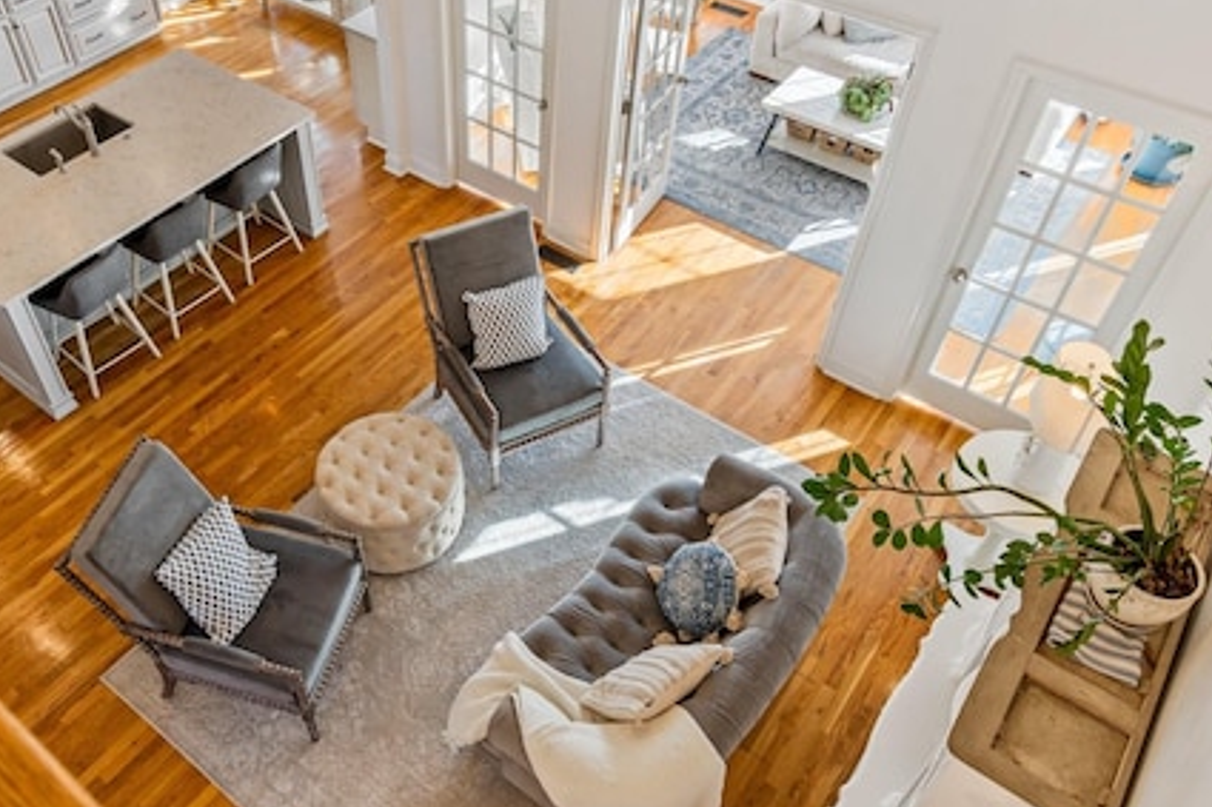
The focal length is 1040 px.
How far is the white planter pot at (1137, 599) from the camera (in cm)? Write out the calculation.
Edge pixels: (1084, 586), (1207, 580)
Real size ≈ 25.7 cm
Size in pixels = √((1207 - 1084)² + (586 - 580)²) = 123 px
Depth = focal length · real size / size in pixels = 1040 · 25.7 / 123 = 217.3 cm
